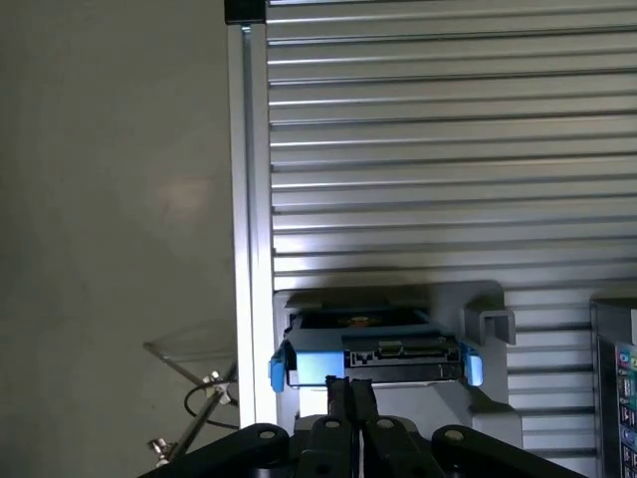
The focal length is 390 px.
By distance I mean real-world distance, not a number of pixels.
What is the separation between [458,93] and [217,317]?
103.1 centimetres

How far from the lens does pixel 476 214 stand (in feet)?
1.227

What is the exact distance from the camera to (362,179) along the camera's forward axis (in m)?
0.376

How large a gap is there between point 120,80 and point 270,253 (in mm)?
1184

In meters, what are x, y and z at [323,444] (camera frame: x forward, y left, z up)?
(0.094, -0.001, -0.048)

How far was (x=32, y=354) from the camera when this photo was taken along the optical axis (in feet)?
4.082

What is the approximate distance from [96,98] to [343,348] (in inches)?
53.97

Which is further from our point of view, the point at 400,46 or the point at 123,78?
the point at 123,78

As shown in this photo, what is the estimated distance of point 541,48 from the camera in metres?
0.374

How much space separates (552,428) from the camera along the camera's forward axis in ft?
1.216

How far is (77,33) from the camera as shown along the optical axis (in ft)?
4.121

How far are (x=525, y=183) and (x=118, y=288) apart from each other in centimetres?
121.6

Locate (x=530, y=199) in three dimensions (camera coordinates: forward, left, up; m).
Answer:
(0.374, -0.205, 0.042)

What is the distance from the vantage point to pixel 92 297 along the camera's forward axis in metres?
1.240

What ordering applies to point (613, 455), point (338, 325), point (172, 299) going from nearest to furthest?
point (338, 325) < point (613, 455) < point (172, 299)

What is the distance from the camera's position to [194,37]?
123.9 cm

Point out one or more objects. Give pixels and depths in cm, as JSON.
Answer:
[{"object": "disk", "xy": [374, 351], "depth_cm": 22.0}]

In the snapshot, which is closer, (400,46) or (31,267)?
(400,46)
